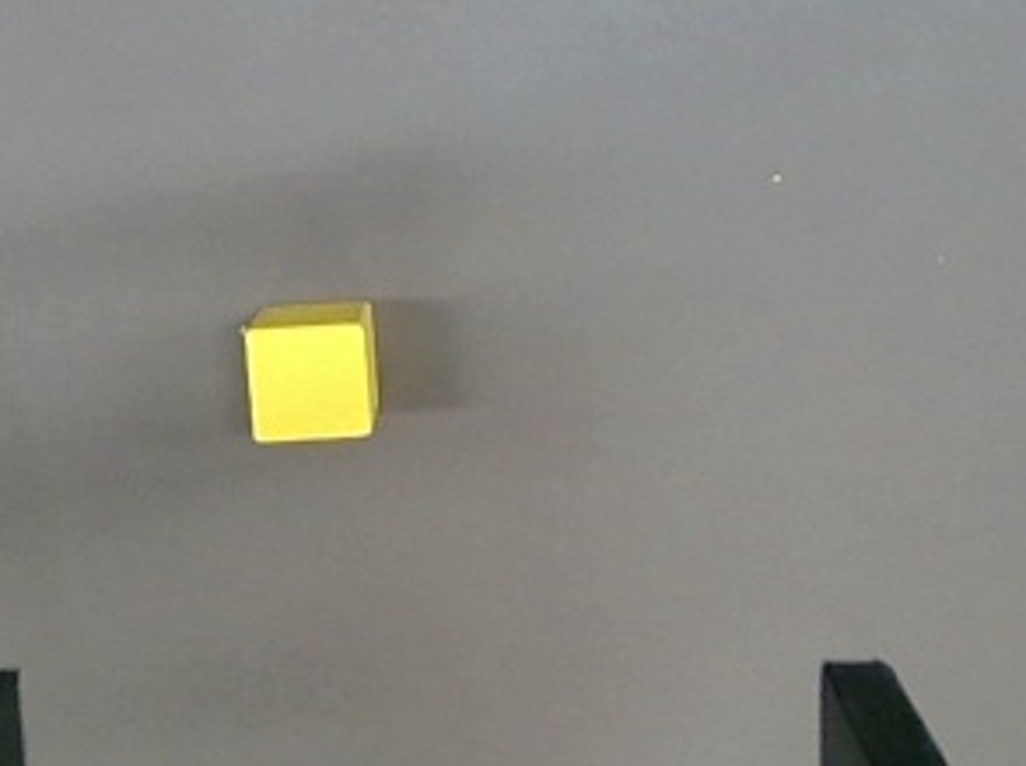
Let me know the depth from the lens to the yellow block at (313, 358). ~564 millimeters.
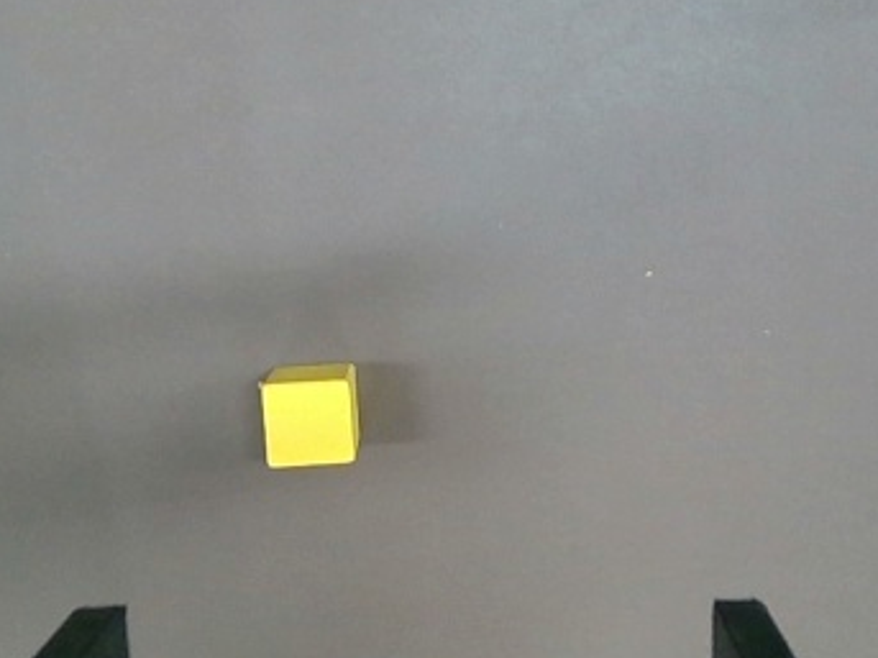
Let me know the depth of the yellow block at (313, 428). ~565 millimeters.
